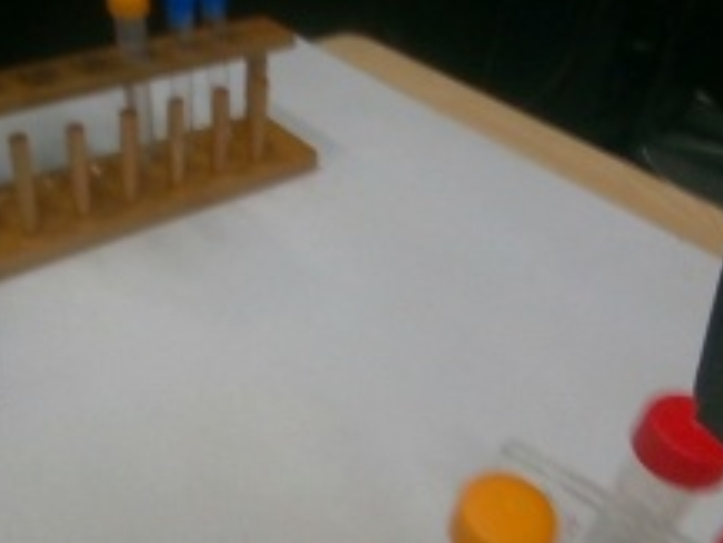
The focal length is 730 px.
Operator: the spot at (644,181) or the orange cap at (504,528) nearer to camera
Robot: orange cap at (504,528)
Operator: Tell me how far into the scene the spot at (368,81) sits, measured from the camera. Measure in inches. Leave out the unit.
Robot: 24.1
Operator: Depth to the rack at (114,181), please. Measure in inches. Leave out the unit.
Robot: 16.5
